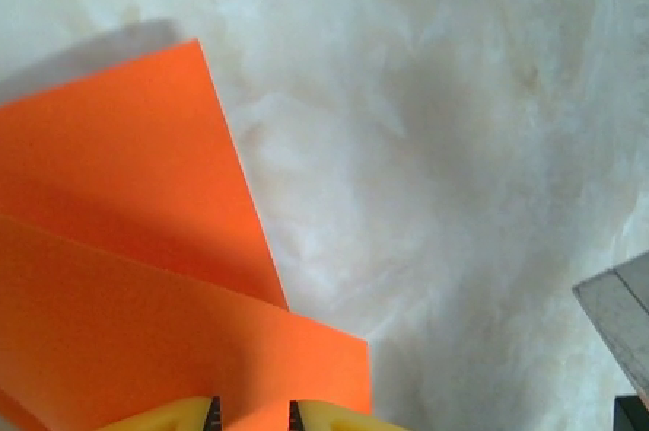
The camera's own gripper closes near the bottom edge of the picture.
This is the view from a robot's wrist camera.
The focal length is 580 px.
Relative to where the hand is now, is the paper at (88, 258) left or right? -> Left
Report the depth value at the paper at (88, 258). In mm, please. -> 88 mm
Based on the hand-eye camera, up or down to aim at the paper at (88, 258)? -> Up
